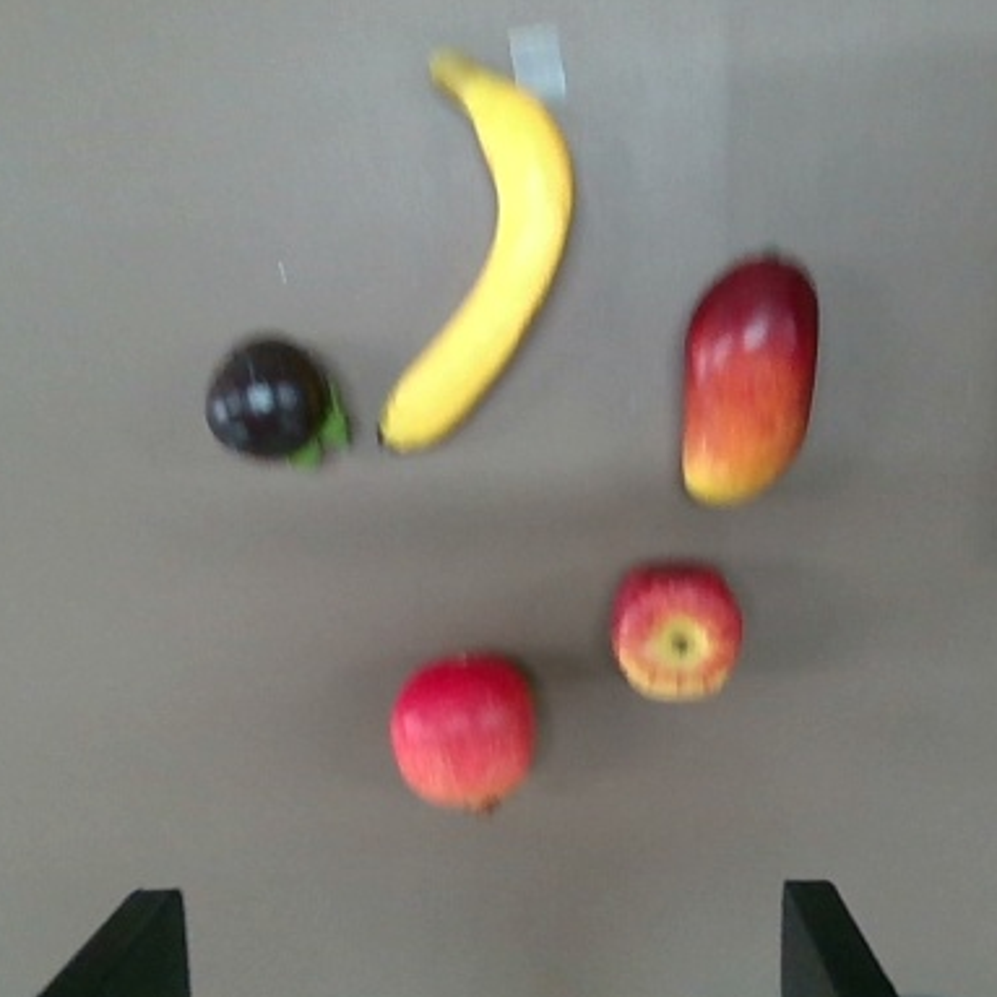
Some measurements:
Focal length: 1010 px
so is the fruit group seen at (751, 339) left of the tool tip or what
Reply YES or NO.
NO
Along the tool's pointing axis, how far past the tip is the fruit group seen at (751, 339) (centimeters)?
Something like 31.3 cm.
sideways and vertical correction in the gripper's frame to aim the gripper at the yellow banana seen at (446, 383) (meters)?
Aligning the claw with the yellow banana seen at (446, 383) in gripper coordinates takes 0.043 m left and 0.103 m up.
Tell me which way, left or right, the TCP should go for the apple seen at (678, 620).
I'm going with right.
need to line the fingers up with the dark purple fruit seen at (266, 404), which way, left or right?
Left, as far as I can tell.
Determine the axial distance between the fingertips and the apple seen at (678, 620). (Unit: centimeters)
Estimated 33.4 cm.
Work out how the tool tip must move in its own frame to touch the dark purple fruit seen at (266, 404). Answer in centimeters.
It's 12.7 cm left, 9.2 cm up and 32.4 cm forward in the gripper's frame.
